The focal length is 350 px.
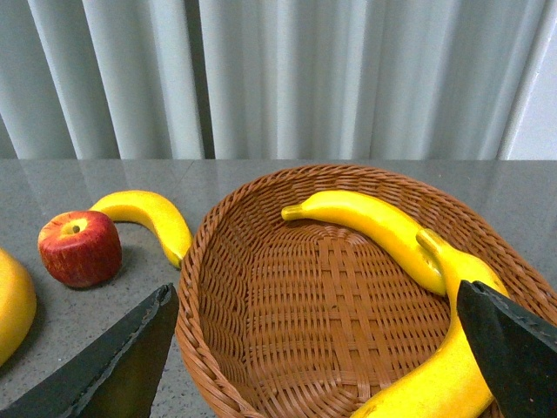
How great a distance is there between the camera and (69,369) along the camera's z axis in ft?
0.215

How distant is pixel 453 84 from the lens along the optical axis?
58.7cm

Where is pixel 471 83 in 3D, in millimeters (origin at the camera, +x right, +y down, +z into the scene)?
(326, -221, 583)

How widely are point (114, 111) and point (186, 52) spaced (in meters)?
0.167

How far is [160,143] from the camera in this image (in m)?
0.667

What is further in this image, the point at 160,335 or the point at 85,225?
the point at 85,225

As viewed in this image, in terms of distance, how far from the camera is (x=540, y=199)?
492mm

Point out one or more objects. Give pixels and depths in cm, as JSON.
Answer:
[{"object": "curtain-side banana", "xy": [375, 223], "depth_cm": 35.6}, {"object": "finger-side banana", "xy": [435, 365], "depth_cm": 19.9}]

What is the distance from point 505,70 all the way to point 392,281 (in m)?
0.467

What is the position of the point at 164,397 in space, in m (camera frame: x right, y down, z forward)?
(-0.080, 0.128, 0.238)

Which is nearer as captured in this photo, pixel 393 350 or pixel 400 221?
pixel 393 350

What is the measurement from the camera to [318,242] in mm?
379

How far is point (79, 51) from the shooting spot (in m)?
0.566

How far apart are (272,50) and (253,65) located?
42 mm

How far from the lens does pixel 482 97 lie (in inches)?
23.31

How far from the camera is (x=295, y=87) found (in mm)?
572

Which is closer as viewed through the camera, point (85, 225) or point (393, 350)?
point (393, 350)

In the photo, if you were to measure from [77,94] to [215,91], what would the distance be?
0.787 feet
